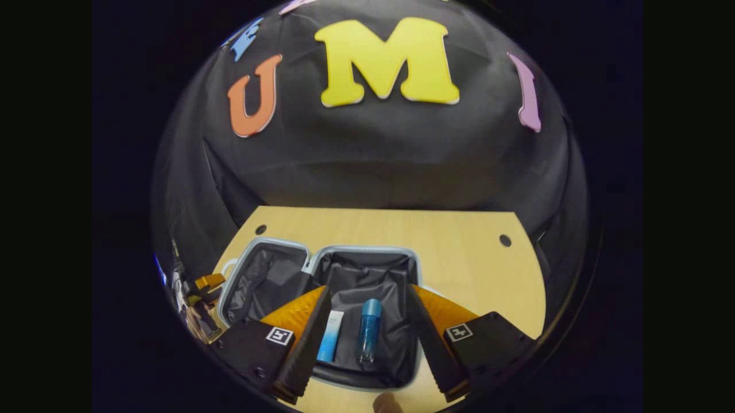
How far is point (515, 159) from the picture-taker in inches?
17.25

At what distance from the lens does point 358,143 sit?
477mm

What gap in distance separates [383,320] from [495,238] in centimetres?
40.3

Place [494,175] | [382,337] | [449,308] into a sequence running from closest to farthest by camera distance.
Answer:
[449,308] → [382,337] → [494,175]

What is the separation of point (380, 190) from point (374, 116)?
0.259 meters

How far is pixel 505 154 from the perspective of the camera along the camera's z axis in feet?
1.441

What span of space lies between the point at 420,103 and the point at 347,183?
0.343 m

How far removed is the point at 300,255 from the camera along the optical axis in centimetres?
41.7

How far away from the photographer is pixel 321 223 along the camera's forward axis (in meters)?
0.545

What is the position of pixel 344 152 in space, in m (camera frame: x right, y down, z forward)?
(-0.062, -0.232, 0.500)

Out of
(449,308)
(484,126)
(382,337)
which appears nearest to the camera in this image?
(449,308)

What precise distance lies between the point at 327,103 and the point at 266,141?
21.2cm

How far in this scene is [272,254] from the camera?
1.397 feet

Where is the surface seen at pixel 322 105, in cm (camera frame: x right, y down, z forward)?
(-11.4, -35.6, 39.7)

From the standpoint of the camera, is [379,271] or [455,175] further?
[455,175]

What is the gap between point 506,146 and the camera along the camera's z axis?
16.46 inches

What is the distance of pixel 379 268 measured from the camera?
40.6 centimetres

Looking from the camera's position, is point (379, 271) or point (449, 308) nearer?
point (449, 308)

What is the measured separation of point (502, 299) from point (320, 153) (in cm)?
64.0

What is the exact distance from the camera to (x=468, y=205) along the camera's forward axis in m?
0.595

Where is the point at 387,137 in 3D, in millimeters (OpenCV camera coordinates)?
(58, -263, 458)

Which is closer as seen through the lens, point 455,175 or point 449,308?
point 449,308

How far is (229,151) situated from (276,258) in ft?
1.400
